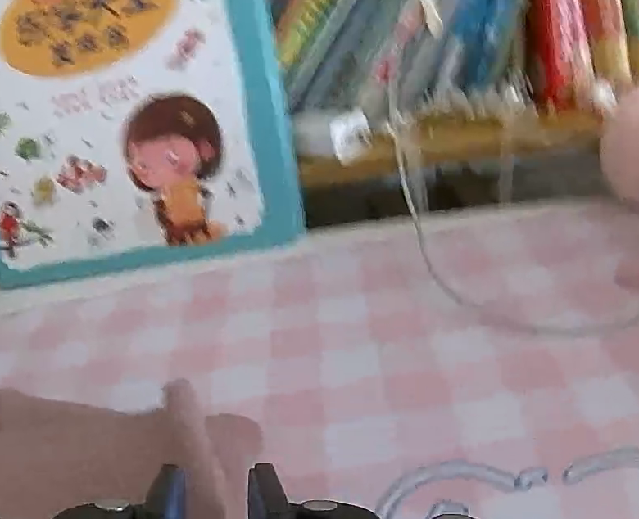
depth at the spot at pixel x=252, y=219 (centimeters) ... 39.9
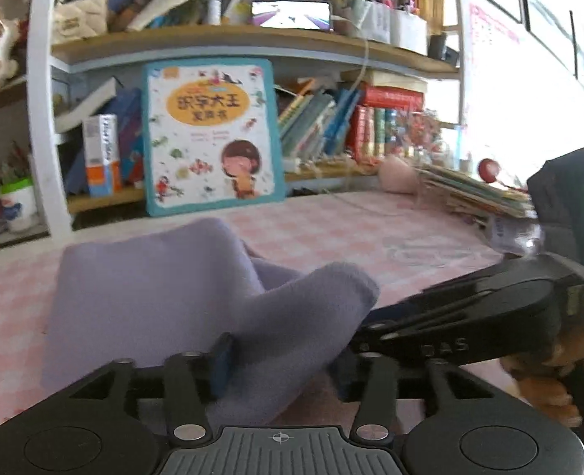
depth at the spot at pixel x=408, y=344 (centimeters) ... 12.5
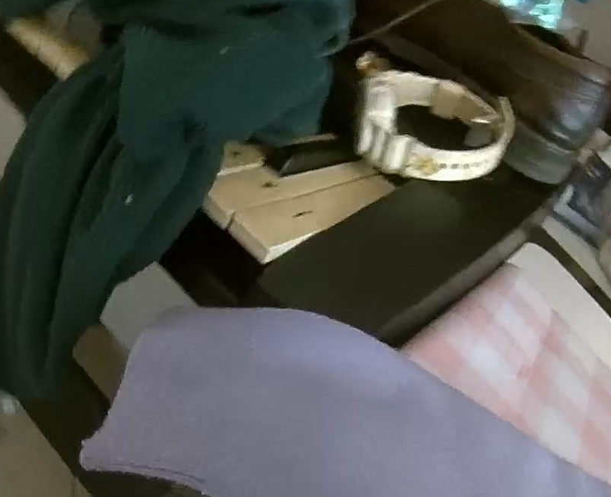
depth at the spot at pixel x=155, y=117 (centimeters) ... 18.6
